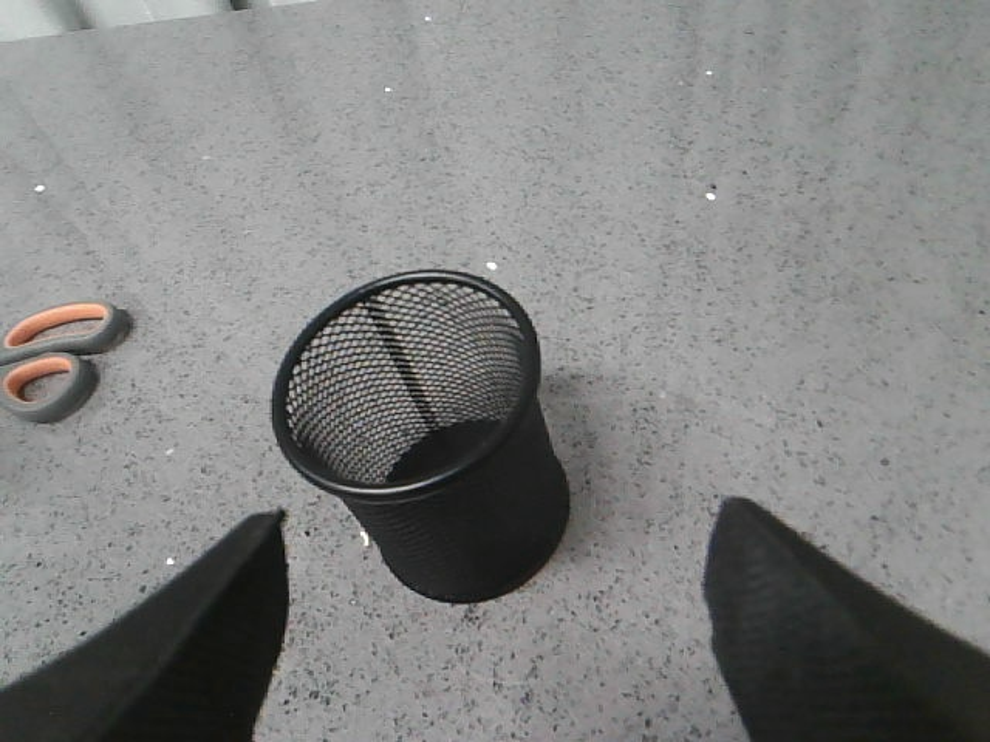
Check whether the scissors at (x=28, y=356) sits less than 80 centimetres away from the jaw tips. yes
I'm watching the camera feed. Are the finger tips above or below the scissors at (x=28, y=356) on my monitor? below
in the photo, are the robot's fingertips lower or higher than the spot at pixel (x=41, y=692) higher
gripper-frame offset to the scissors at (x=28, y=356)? 26.0 centimetres left, 8.0 centimetres down, 30.4 centimetres forward
